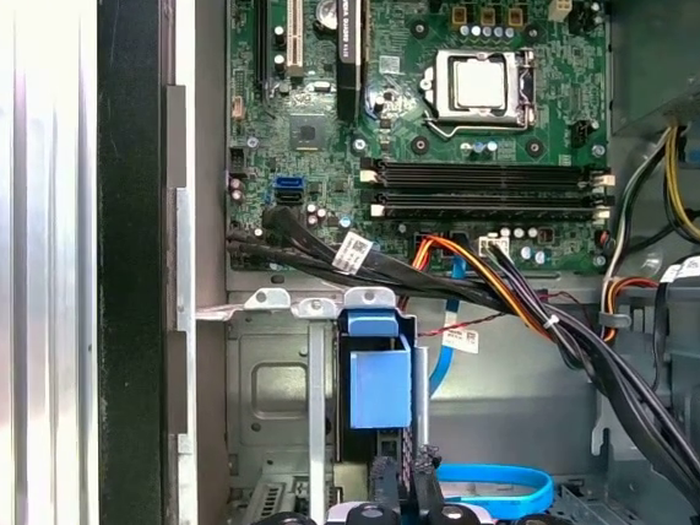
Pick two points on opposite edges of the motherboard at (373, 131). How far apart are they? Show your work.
Real size ≈ 24.3 cm
Opposite edges: (228, 131), (606, 131)
Size in pixels = 606 − 228 = 378 px
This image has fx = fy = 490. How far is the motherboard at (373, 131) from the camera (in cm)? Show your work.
Depth = focal length × real size ÷ size in pixels = 490 × 24.3 ÷ 378 = 31.5 cm
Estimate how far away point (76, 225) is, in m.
0.309
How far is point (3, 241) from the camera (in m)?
0.305
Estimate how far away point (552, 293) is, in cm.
32.2
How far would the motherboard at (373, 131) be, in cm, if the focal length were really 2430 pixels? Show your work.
Depth = focal length × real size ÷ size in pixels = 2430 × 24.3 ÷ 378 = 156.2 cm
